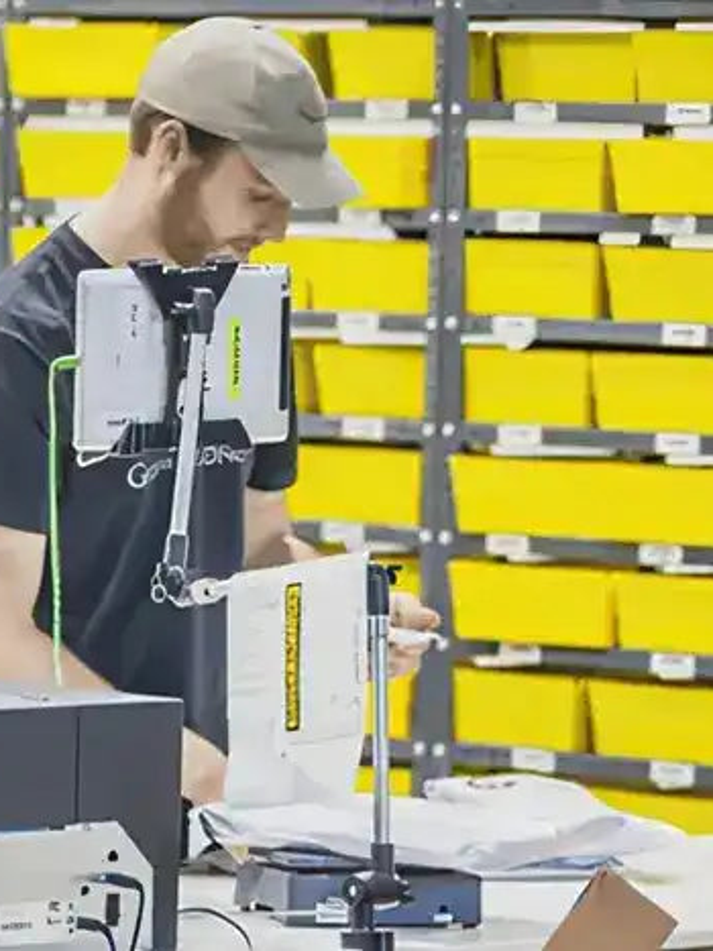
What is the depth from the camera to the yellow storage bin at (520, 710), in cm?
1345.2
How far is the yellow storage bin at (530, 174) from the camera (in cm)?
1330.3
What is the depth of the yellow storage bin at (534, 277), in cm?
1332.4
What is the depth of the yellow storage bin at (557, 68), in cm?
1328.2
